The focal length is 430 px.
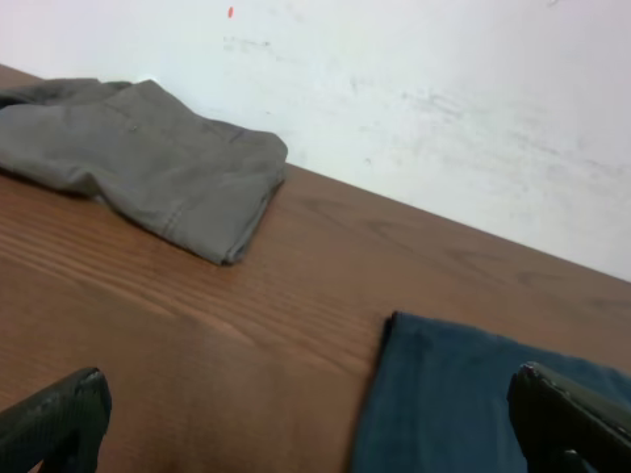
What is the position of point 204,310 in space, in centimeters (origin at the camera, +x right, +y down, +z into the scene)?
(-8.6, 5.8, 33.0)

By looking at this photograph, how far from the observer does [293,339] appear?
33.6 centimetres

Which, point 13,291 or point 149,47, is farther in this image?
point 149,47

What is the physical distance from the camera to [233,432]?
0.26 meters

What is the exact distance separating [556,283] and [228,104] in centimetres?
49.9

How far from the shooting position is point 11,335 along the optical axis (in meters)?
0.26

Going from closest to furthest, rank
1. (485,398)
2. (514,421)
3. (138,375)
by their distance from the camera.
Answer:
(514,421)
(138,375)
(485,398)

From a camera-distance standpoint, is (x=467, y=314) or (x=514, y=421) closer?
(x=514, y=421)

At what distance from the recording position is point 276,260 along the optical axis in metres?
0.41

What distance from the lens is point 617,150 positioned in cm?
54.5

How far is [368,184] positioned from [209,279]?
0.32 m

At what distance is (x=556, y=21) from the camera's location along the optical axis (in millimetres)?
482

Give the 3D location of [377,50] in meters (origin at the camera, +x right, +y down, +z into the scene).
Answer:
(0.076, -0.227, 0.522)

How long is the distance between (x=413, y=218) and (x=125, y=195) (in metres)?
0.37

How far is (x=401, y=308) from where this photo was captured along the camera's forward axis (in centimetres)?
41.2

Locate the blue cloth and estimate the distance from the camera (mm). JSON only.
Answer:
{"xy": [480, 407], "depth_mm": 328}

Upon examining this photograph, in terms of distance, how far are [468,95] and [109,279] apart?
1.504ft

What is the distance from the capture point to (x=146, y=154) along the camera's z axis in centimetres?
43.3
